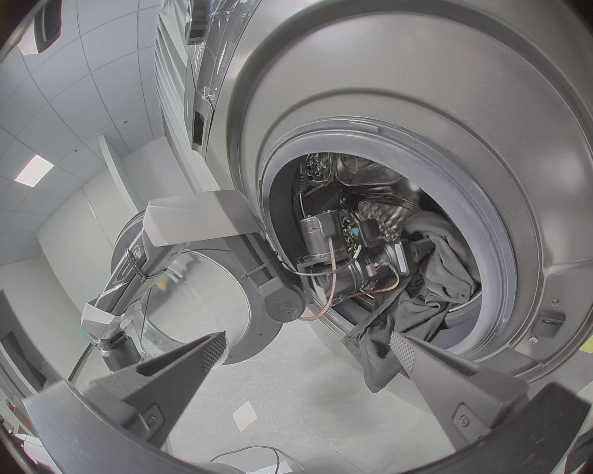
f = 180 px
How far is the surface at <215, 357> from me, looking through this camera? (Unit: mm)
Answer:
About 81 mm
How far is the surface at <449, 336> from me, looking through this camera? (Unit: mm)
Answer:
About 150 mm
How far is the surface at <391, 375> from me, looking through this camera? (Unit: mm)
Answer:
About 173 mm
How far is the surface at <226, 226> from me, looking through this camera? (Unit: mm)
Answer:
About 197 mm
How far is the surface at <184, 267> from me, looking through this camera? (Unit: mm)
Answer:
About 332 mm
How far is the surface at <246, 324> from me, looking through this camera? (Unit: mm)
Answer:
About 388 mm
